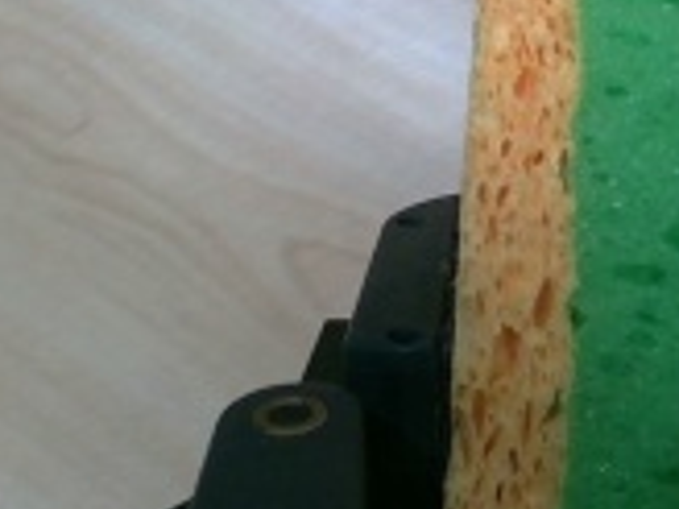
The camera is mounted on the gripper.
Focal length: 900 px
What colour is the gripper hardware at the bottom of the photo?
Black or very dark
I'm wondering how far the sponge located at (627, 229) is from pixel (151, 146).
6.3in.
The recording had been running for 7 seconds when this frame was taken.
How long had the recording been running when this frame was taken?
7 seconds
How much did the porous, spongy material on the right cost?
The photo can't show its price, so I can't tell.
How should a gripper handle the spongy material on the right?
Grip it gently but securely, since soft porous material squashes easily.
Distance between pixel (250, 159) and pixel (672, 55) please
5.7in.
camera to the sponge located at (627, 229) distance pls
2.6in.
